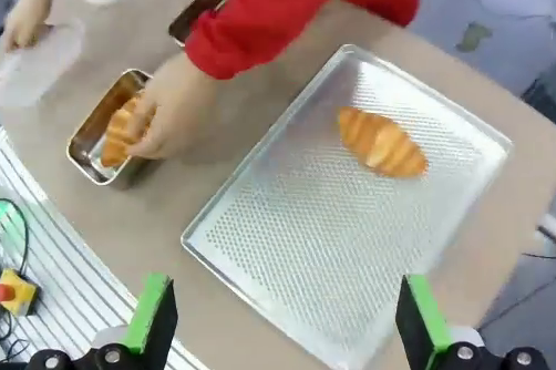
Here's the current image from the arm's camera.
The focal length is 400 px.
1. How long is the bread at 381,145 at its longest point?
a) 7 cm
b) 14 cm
b
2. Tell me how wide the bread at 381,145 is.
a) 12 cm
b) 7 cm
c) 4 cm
b
